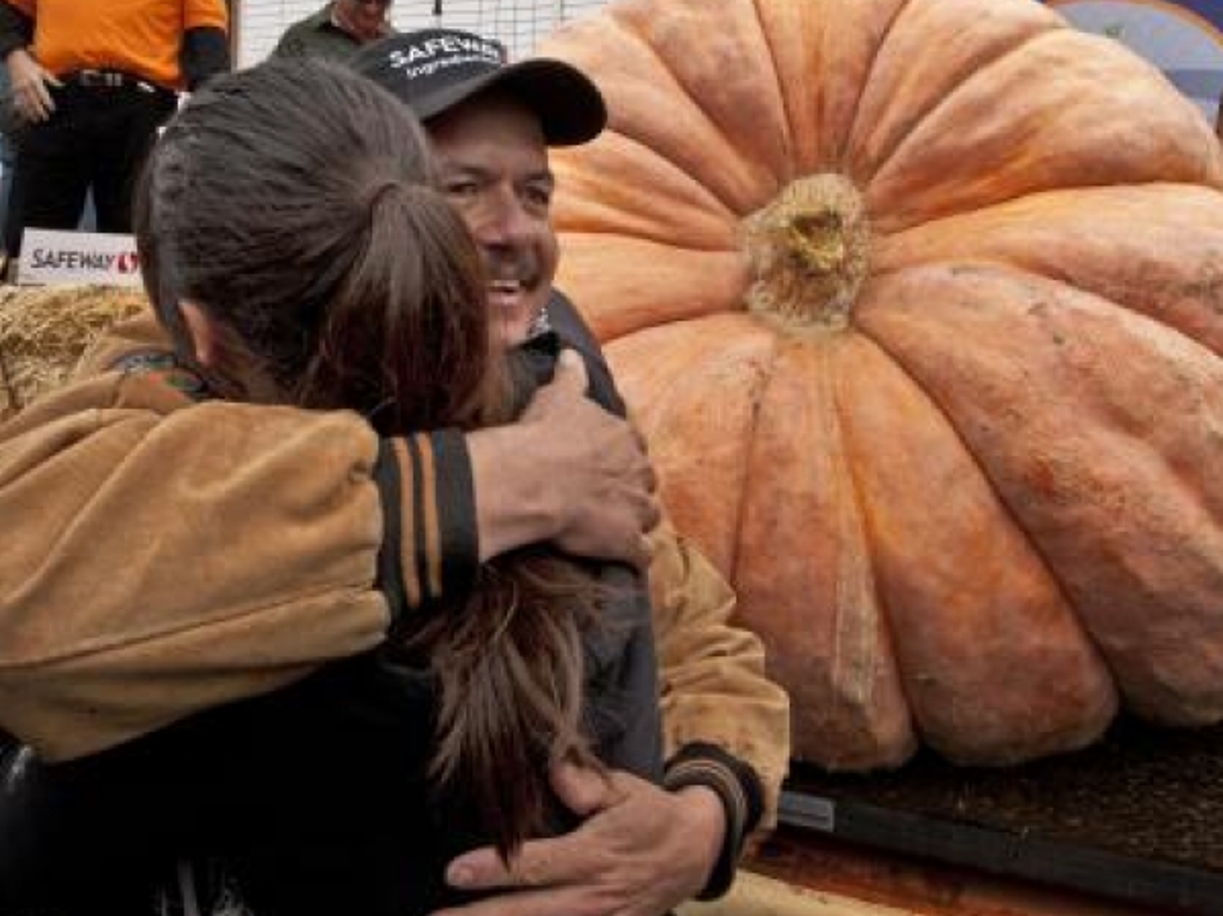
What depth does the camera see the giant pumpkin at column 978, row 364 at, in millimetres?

The camera is 2612 millimetres from the giant pumpkin at column 978, row 364.

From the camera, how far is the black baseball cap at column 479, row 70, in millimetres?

I'd estimate 2166 millimetres.

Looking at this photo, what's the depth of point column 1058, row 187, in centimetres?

About 280.6 centimetres from the camera.

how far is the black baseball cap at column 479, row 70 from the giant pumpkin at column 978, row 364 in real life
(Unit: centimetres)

Roughly 79.1 centimetres in a straight line.

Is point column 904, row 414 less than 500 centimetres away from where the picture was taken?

Yes.

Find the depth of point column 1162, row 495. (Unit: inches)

Its depth is about 100.2 inches.

